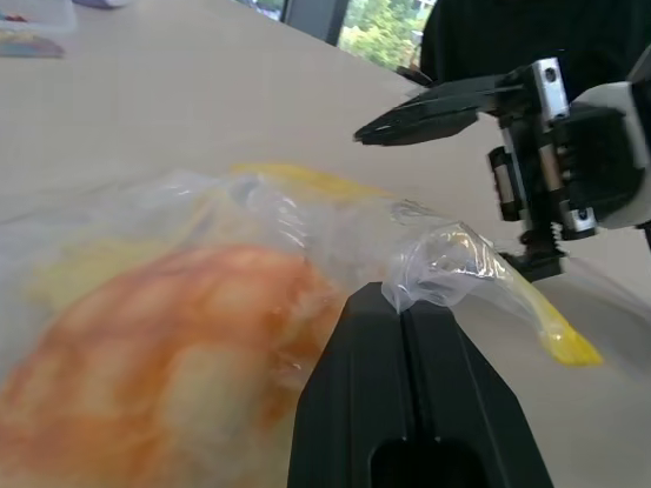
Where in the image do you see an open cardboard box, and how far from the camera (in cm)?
This photo doesn't show any open cardboard box.
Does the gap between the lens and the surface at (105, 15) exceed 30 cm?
yes
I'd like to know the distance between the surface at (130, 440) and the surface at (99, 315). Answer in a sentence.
That's roughly 3 cm.
